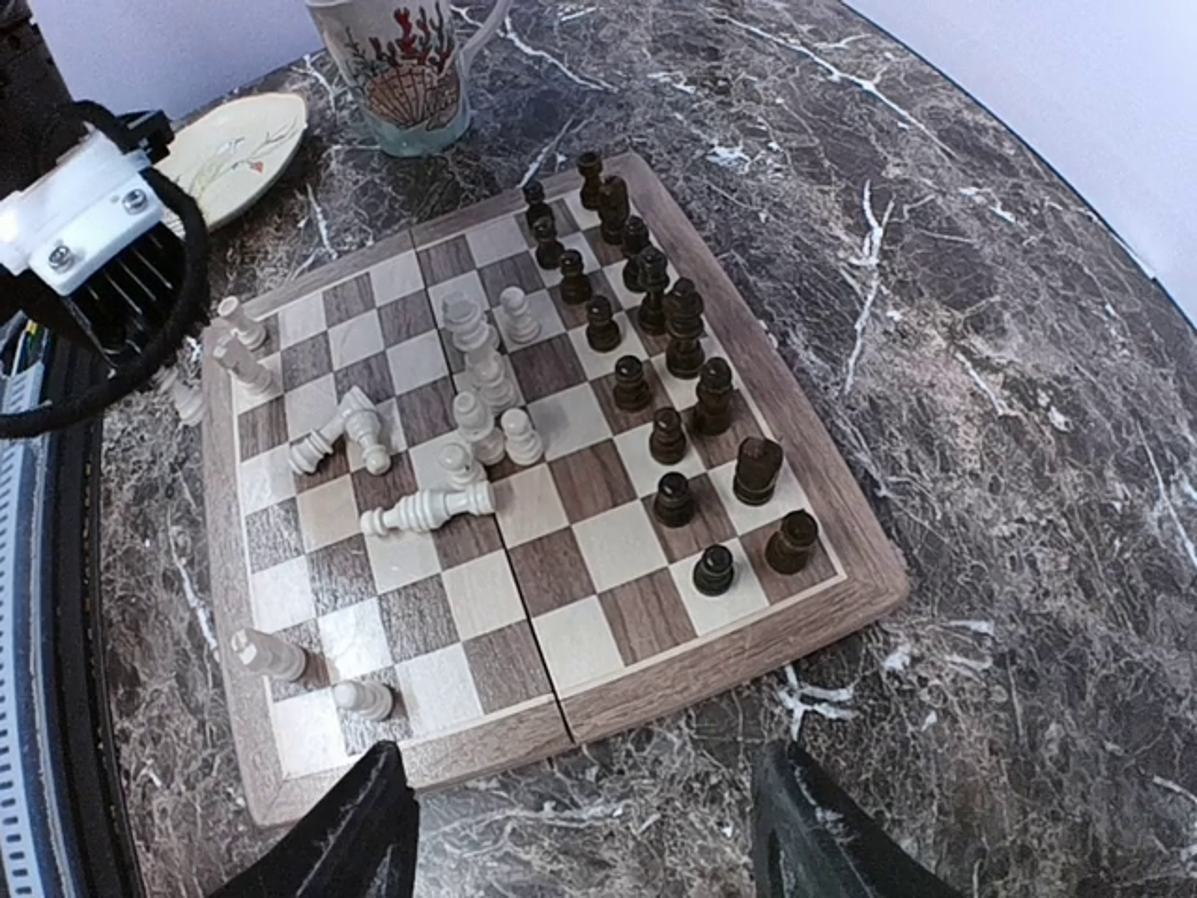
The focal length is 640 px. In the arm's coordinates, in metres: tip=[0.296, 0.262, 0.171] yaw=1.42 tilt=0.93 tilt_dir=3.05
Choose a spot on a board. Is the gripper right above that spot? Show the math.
Board: pixel (530, 631)
Spot straight below the gripper: (619, 768)
Gap right in the picture ≈ -0.033 m
Gap up in the picture ≈ 0.054 m
Picture right, in the arm's axes = (cos(yaw), sin(yaw)) = (cos(1.42), sin(1.42)) = (0.150, 0.989)
Picture up, in the arm's axes = (-sin(yaw), cos(yaw)) = (-0.989, 0.150)
Move = gap right × picture right + gap up × picture up = -0.033 × (0.150, 0.989) + 0.054 × (-0.989, 0.150) = (-0.058, -0.025) m
Goal = tip + move = (0.296, 0.262) + (-0.058, -0.025) = (0.238, 0.237) m
Distance to move = √((-0.058)² + (-0.025)²) = 0.063 m
Lined up (within 0.02 m)? 0.063 ≥ 0.02, so no
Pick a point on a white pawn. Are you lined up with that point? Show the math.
White pawn: pixel (526, 448)
Spot straight below the gripper: (619, 768)
Gap right in the picture ≈ -0.035 m
Gap up in the picture ≈ 0.127 m
Picture right, in the arm's axes = (cos(yaw), sin(yaw)) = (cos(1.42), sin(1.42)) = (0.150, 0.989)
Picture up, in the arm's axes = (-sin(yaw), cos(yaw)) = (-0.989, 0.150)
Move = gap right × picture right + gap up × picture up = -0.035 × (0.150, 0.989) + 0.127 × (-0.989, 0.150) = (-0.131, -0.016) m
Goal = tip + move = (0.296, 0.262) + (-0.131, -0.016) = (0.165, 0.246) m
Distance to move = √((-0.131)² + (-0.016)²) = 0.132 m
Lined up (within 0.02 m)? 0.132 ≥ 0.02, so no
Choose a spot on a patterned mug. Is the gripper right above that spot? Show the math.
Patterned mug: pixel (397, 51)
Spot straight below the gripper: (619, 768)
Gap right in the picture ≈ -0.123 m
Gap up in the picture ≈ 0.387 m
Picture right, in the arm's axes = (cos(yaw), sin(yaw)) = (cos(1.42), sin(1.42)) = (0.150, 0.989)
Picture up, in the arm's axes = (-sin(yaw), cos(yaw)) = (-0.989, 0.150)
Move = gap right × picture right + gap up × picture up = -0.123 × (0.150, 0.989) + 0.387 × (-0.989, 0.150) = (-0.401, -0.064) m
Goal = tip + move = (0.296, 0.262) + (-0.401, -0.064) = (-0.105, 0.198) m
Distance to move = √((-0.401)² + (-0.064)²) = 0.406 m
Lined up (within 0.02 m)? 0.406 ≥ 0.02, so no
